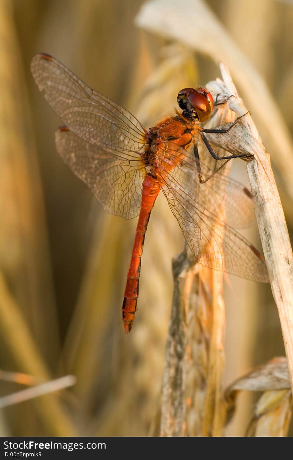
Q1. distance the dried plant stem located at (x=175, y=360) and the red dragonfly located at (x=150, y=171)
Roughly is fine. Don't use digits.
A1. three centimetres

Q2. What distance separates the spot at pixel (x=165, y=93) from the spot at pixel (x=218, y=182)? Roughly is fine. Don't use digits.
A2. two centimetres

Q3. For this image, determine the depth of the red dragonfly located at (x=150, y=171). Roughly is fine. Don't use digits.
A3. ten centimetres

Q4. how far away is the dried plant stem located at (x=175, y=360) from the camera in this shot
Roughly is fine. Don't use digits.
A4. eight centimetres

